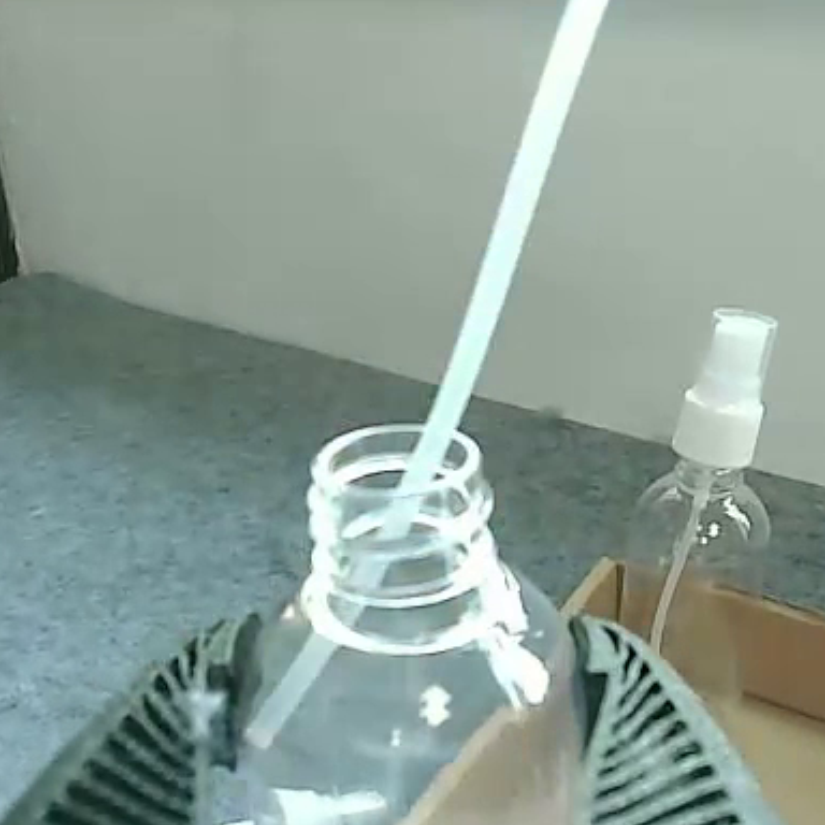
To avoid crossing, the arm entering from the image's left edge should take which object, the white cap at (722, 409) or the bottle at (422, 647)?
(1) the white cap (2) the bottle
2
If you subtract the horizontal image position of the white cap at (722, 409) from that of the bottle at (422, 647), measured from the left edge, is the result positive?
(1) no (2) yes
1
